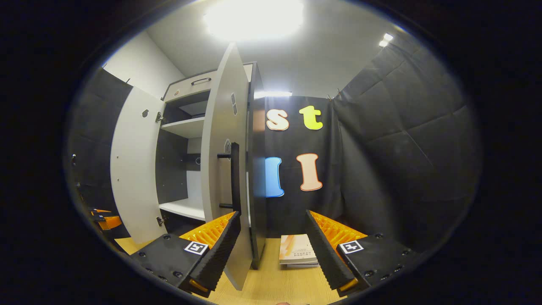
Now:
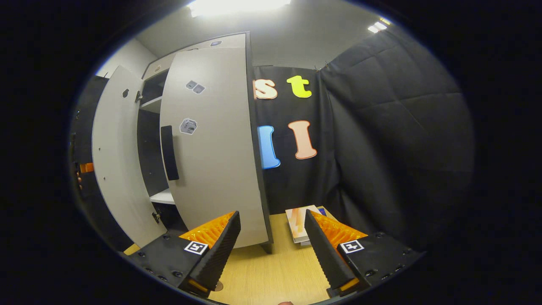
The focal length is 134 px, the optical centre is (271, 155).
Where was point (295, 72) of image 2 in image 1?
[308, 101]
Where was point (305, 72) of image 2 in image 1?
[318, 102]
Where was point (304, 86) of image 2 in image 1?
[316, 117]
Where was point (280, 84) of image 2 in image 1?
[292, 115]
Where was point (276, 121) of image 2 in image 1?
[284, 153]
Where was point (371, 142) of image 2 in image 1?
[377, 176]
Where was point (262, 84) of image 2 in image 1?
[275, 115]
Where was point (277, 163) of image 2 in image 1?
[281, 193]
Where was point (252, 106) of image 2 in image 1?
[250, 144]
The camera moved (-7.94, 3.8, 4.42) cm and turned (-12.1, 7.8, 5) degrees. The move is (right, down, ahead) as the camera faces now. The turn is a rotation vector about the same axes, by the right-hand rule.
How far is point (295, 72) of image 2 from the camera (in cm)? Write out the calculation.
In image 1: (308, 101)
Lens distortion: too large to triangulate
Estimated depth: about 99.2 cm
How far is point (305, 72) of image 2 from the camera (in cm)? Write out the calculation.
In image 1: (318, 102)
Lens distortion: too large to triangulate
Estimated depth: about 101.0 cm
